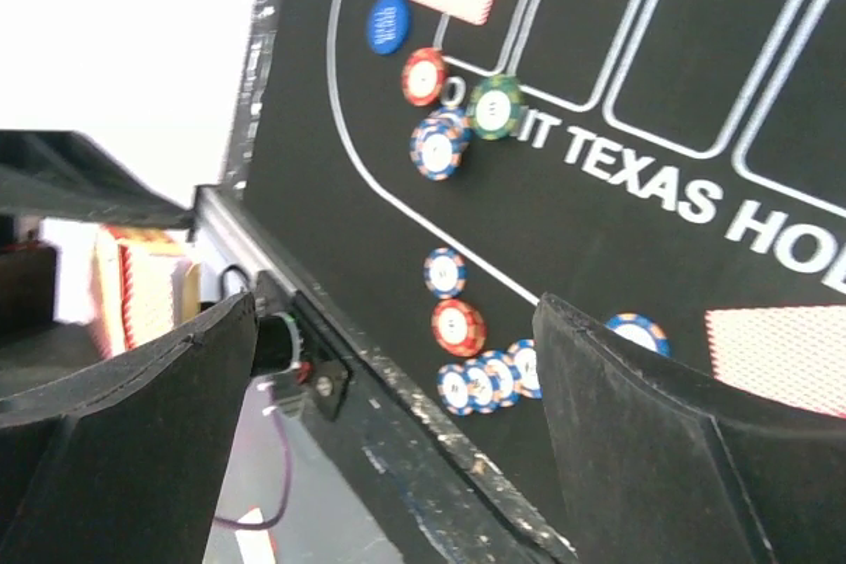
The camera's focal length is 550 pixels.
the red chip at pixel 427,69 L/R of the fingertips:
right
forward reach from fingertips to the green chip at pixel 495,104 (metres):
0.229
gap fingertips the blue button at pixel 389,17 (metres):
0.378
